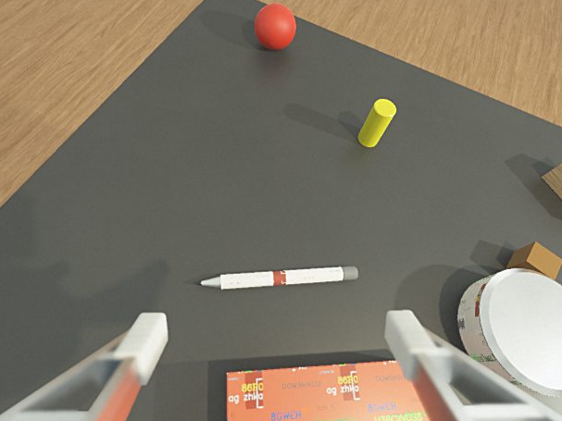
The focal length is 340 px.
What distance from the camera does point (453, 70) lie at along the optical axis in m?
1.751

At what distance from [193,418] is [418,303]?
0.182 m

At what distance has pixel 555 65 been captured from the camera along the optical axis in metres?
1.868

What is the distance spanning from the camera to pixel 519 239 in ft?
1.000

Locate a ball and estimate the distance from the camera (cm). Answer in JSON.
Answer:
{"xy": [275, 26], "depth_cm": 33.7}

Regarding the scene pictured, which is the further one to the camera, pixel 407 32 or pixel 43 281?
pixel 407 32

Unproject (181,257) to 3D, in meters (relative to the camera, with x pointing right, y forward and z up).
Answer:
(-0.076, 0.262, -0.036)

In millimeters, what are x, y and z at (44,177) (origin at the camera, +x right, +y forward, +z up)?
(-192, 278, 27)

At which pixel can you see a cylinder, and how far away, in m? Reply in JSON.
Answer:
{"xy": [376, 122], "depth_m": 0.299}

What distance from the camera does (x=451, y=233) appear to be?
0.299 metres

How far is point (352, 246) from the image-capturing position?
0.283 meters

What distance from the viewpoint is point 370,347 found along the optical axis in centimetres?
25.0

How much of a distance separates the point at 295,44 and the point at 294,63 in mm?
29

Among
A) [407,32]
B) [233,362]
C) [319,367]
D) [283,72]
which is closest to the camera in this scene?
[319,367]

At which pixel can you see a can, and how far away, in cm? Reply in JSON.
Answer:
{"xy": [522, 330], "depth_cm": 23.2}

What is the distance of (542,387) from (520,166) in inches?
8.37

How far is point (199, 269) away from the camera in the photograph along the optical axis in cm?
26.0

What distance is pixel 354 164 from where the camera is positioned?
319mm

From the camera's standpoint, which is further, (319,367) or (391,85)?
(391,85)

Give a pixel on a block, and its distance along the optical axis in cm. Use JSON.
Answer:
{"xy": [536, 260], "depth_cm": 27.1}

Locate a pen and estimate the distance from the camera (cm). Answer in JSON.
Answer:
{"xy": [281, 278], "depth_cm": 25.4}

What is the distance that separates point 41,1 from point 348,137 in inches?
78.44
